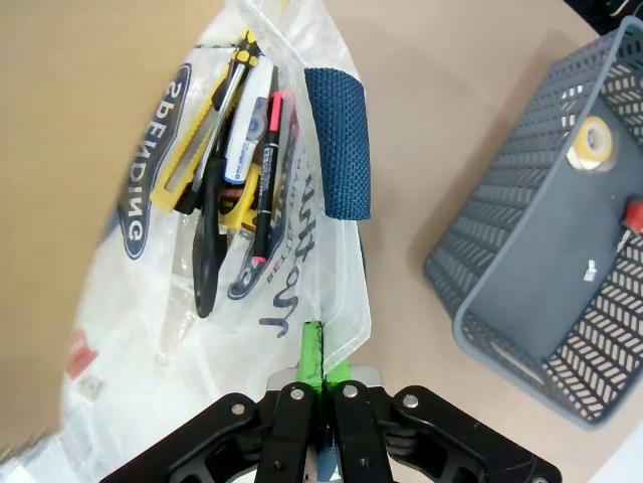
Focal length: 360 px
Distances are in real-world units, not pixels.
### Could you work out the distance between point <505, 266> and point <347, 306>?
Roughly 0.251 metres.

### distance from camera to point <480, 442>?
Roughly 0.077 metres.

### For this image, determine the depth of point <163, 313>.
Roughly 0.348 metres.

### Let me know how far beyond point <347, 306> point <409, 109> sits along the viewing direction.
Roughly 0.182 metres.

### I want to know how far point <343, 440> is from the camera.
Roughly 0.081 metres.

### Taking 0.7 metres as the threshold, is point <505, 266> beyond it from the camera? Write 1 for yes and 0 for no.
0

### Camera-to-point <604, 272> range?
Roughly 0.318 metres.

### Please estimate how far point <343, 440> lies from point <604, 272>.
Roughly 0.392 metres.

